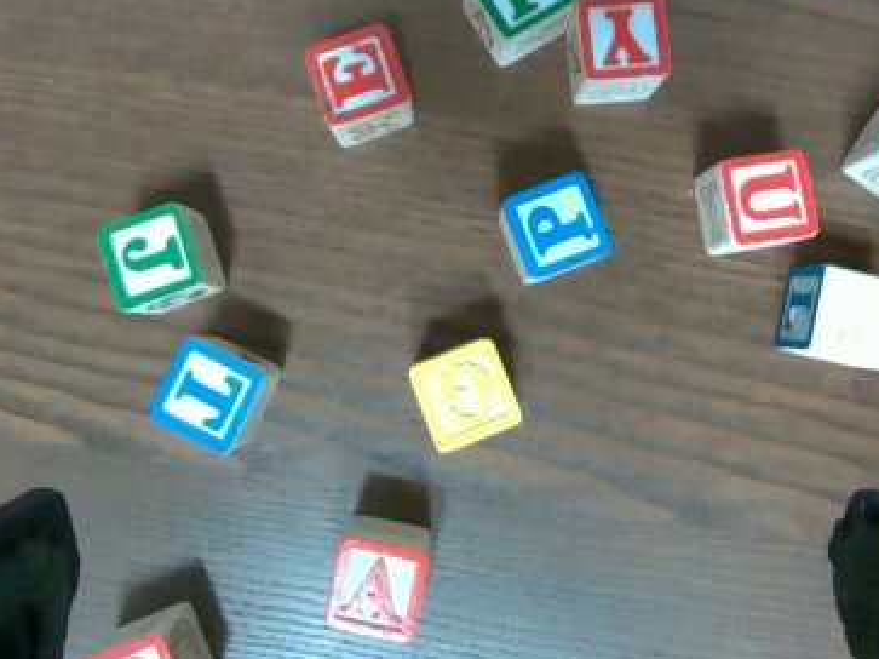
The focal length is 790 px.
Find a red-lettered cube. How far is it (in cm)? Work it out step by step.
Pixel: (352, 61)
Opposite edges: (321, 99), (404, 71)
Size in pixels = √((404 − 321)² + (99 − 71)²) = 88 px
Actual size ≈ 3.0 cm
Depth = focal length × actual size ÷ size in pixels = 790 × 3.0 ÷ 88 = 26.9 cm
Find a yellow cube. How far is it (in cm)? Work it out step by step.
Pixel: (458, 379)
Opposite edges: (448, 351), (482, 436)
Size in pixels = √((482 − 448)² + (436 − 351)²) = 92 px
Actual size ≈ 3.0 cm
Depth = focal length × actual size ÷ size in pixels = 790 × 3.0 ÷ 92 = 25.8 cm
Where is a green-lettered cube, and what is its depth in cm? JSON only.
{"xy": [158, 243], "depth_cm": 26.6}
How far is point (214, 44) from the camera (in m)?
0.304
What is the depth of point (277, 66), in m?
0.303
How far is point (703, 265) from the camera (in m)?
0.295
